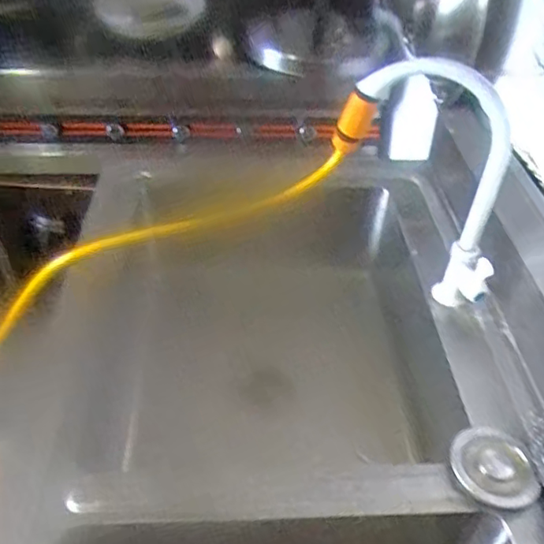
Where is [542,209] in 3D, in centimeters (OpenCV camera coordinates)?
(31.0, -7.2, 64.1)

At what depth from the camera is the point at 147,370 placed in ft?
3.249

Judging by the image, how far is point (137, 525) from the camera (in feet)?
1.690

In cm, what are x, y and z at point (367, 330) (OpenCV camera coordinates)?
(17.7, 10.9, 103.1)

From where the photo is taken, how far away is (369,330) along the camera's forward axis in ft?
3.385

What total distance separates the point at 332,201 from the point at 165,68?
1.579ft

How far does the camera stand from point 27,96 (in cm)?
111.9

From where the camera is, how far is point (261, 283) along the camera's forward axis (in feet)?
3.299

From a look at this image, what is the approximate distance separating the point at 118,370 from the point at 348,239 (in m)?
0.474

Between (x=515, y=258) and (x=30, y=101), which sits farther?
(x=30, y=101)

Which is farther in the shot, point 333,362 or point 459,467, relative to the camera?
point 333,362

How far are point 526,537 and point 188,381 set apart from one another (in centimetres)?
62.5

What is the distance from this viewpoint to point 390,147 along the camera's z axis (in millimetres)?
1521

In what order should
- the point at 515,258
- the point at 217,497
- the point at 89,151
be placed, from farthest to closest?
the point at 89,151, the point at 515,258, the point at 217,497

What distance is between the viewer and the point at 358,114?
65.7 cm

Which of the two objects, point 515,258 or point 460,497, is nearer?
point 460,497

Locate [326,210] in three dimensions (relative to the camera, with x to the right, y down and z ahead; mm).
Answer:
(99, -111, 1010)

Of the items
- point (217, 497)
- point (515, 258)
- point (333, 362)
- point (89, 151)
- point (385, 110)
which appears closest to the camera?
point (217, 497)

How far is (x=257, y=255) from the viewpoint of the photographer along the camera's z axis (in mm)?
1002

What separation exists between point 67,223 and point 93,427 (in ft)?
2.881

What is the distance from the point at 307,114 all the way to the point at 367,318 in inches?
23.26

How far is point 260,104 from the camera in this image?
1353 mm

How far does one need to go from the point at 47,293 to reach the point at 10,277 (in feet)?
2.997
